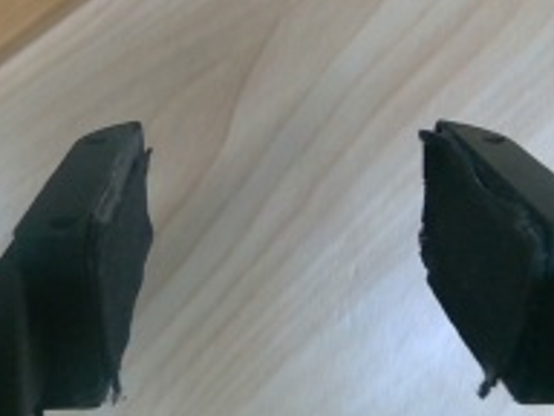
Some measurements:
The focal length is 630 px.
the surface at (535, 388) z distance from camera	9 cm
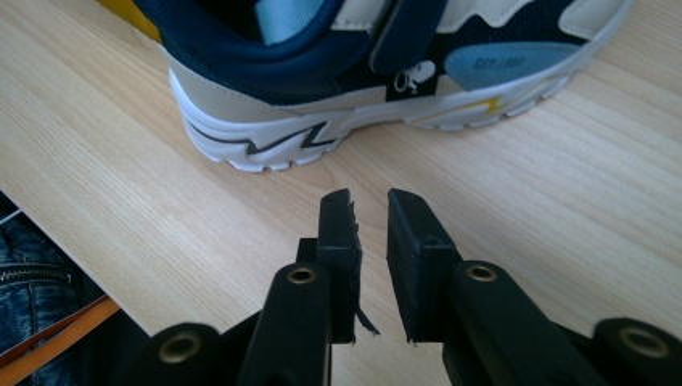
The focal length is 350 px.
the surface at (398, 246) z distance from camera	9 cm
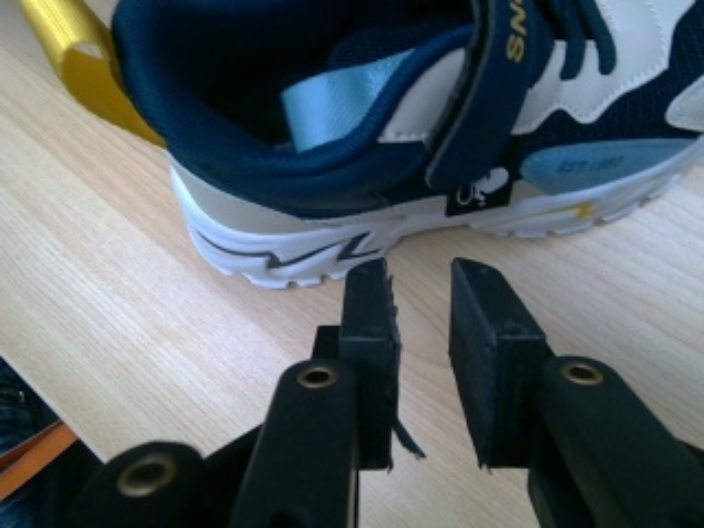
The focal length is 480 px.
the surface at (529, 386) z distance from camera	7 cm
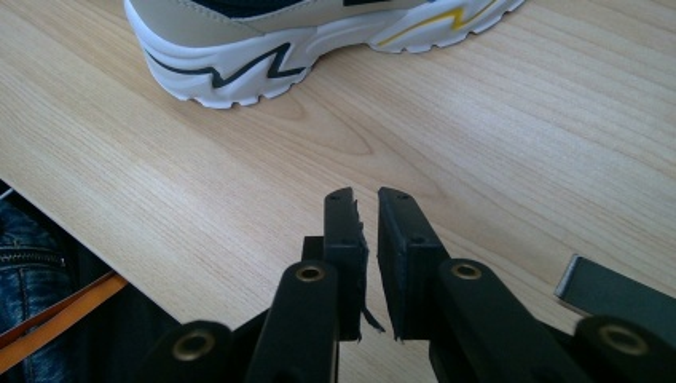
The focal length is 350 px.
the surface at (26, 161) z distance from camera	20 cm
